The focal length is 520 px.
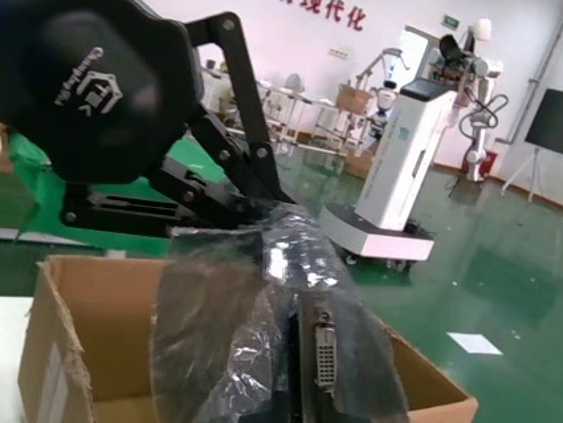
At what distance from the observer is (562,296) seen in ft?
13.544

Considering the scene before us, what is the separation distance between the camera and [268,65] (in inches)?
261.37

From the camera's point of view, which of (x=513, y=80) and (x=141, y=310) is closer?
(x=141, y=310)

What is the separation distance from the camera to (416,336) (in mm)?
2647

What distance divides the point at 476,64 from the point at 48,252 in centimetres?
253.9

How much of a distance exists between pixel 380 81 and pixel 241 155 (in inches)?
283.68

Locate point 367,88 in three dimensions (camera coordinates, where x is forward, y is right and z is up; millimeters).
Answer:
(7053, 1165, 1666)

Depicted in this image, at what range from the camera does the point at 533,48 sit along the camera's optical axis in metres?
7.906

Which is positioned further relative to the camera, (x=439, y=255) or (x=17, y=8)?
(x=439, y=255)

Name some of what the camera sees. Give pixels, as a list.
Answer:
- graphics card (325, 358)

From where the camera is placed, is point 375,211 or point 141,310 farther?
point 375,211

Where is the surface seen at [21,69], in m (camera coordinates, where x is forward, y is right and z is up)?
(0.189, -0.096, 0.052)

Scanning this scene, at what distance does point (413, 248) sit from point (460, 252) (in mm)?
1236

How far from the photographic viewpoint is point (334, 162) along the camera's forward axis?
6.724m

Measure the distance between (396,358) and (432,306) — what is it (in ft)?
8.963

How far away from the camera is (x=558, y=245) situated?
19.223ft

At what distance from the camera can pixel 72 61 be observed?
19.2 centimetres

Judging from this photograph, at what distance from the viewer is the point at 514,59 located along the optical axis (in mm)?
7856
